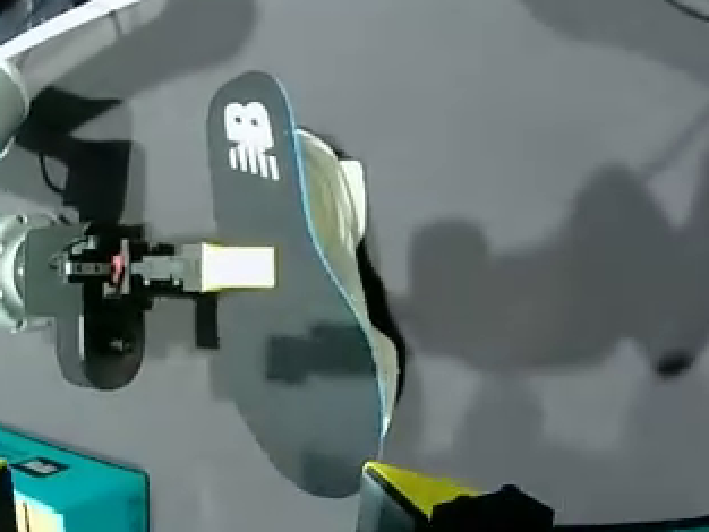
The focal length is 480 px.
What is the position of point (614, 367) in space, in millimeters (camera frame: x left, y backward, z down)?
(-247, -389, 84)

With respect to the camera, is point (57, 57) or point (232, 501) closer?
point (232, 501)

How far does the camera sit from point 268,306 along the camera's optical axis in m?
0.265

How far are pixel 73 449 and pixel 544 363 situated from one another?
1.776ft

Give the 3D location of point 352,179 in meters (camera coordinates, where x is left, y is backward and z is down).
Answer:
(0.000, -0.438, -0.078)

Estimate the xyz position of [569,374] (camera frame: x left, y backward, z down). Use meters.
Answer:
(-0.201, -0.397, 0.090)

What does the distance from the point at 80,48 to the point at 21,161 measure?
0.619 feet

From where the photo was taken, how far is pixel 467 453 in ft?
1.338

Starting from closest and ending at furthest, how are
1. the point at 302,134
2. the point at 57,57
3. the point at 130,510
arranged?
1. the point at 302,134
2. the point at 130,510
3. the point at 57,57

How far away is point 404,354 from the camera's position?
1.407 ft

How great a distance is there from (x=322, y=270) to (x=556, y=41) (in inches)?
14.49

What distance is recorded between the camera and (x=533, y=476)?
1.290 feet

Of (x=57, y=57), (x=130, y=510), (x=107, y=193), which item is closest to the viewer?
(x=130, y=510)

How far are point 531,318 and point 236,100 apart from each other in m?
0.301

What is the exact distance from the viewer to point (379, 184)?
448 mm

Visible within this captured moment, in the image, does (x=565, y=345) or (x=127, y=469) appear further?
(x=127, y=469)

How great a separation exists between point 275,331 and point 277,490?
0.837ft

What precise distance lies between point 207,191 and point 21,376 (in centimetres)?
36.8

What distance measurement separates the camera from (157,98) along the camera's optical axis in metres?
0.510

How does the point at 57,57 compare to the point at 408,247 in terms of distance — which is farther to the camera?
the point at 57,57

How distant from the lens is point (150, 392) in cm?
47.5

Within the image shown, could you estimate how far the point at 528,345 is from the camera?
408mm

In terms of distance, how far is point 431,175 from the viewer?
43.9 cm
